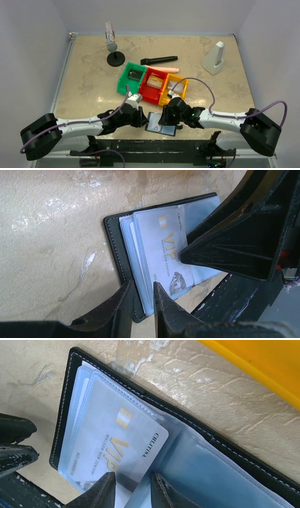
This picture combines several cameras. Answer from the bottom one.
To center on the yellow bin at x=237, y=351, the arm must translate right.
